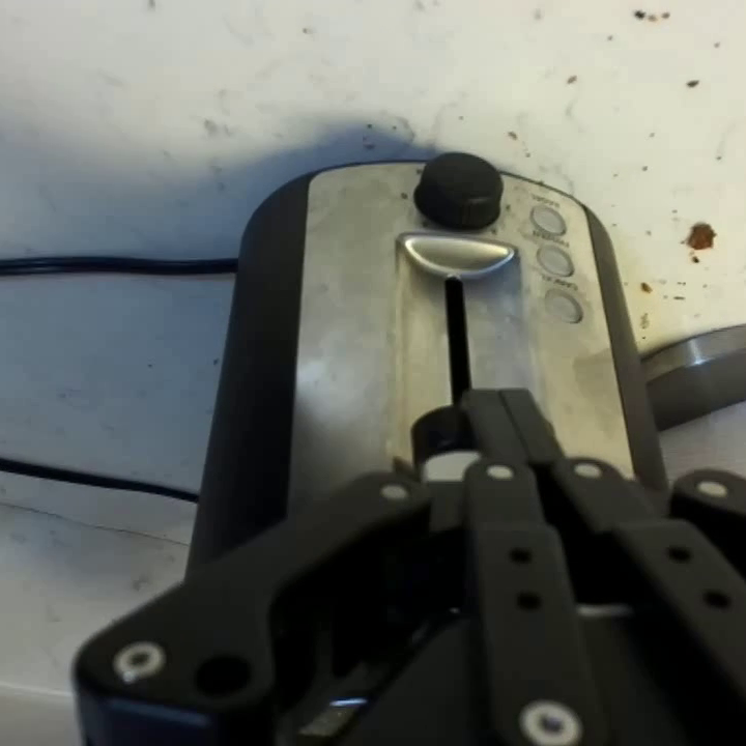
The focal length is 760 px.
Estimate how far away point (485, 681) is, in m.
0.081
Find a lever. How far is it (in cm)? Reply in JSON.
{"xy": [458, 256], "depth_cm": 23.2}
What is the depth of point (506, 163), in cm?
28.1
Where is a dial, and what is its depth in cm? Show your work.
Location: (459, 192)
Edge pixels: (415, 186), (502, 196)
Apparent span = √((502 − 415)² + (196 − 186)²) = 88 px
Real span ≈ 2.7 cm
Distance from the camera = focal length × real span / apparent span = 760 × 2.7 / 88 = 23.3 cm
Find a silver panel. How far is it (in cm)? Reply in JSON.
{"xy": [353, 363], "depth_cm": 20.1}
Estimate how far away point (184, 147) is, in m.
0.281
